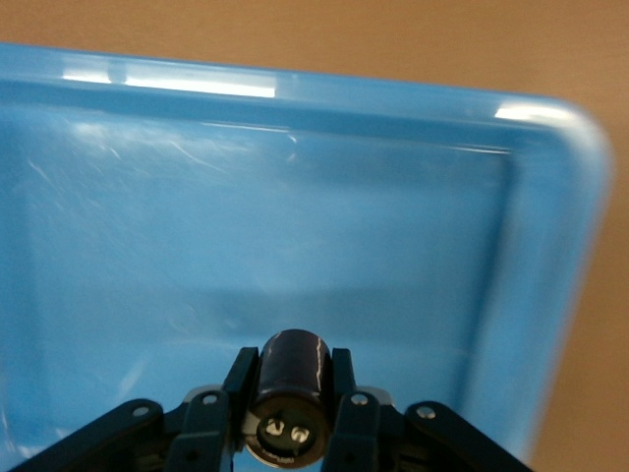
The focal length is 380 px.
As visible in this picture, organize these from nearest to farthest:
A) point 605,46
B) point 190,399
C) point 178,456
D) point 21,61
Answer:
point 178,456
point 190,399
point 21,61
point 605,46

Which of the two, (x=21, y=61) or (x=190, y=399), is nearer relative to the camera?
(x=190, y=399)

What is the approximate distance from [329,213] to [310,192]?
0.60 inches

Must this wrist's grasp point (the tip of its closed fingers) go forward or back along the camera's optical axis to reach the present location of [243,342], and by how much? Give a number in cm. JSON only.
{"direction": "forward", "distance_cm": 5.6}

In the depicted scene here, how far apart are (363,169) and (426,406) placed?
0.12 m

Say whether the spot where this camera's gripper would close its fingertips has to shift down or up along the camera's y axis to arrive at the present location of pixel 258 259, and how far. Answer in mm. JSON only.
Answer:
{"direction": "up", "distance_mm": 52}

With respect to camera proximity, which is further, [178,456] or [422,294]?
[422,294]

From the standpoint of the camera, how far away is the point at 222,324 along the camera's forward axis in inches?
8.55

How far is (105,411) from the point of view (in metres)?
0.23

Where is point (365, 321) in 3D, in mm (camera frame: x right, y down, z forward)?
(27, 46, 217)

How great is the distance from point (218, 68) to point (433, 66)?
100mm

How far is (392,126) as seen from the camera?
181 mm

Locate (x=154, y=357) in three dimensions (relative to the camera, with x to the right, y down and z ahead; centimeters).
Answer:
(-9.6, 6.9, 22.3)

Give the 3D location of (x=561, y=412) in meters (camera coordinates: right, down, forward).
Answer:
(0.152, 0.108, 0.236)

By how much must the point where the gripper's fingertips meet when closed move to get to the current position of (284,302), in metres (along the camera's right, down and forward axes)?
(-0.008, -0.027, 0.049)

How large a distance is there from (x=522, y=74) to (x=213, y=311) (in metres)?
0.20

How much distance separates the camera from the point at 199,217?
0.656ft

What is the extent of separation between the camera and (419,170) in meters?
0.19

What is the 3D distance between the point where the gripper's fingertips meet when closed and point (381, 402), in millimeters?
48

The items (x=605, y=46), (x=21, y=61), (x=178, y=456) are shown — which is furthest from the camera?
(x=605, y=46)

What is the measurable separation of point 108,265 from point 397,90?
0.17 m

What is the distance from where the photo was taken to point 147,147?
0.622 ft

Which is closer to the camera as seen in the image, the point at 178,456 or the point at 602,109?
the point at 178,456

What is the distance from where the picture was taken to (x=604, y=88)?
18.3 cm

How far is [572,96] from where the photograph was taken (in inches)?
7.27

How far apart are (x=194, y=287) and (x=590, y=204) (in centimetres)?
21.5

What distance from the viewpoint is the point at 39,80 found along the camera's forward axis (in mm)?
157
